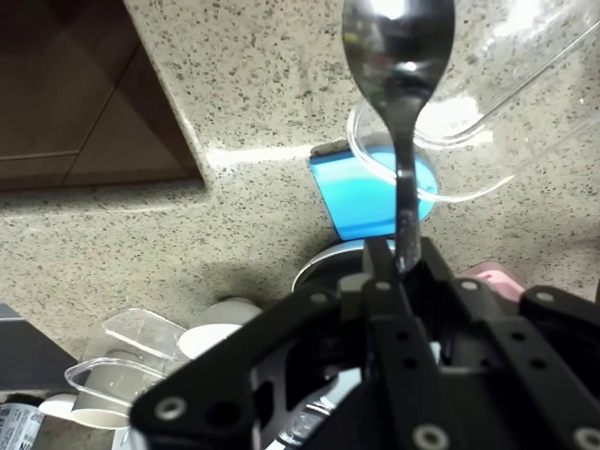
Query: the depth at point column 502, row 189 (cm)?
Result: Along the camera's viewing axis, point column 502, row 189 is 41.1 cm out.
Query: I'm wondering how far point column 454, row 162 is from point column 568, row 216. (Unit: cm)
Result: Going straight from point column 568, row 216 to point column 454, row 162 covers 14.4 cm.
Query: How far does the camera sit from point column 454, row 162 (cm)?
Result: Relative to the camera, point column 454, row 162 sits at a depth of 39.0 cm.
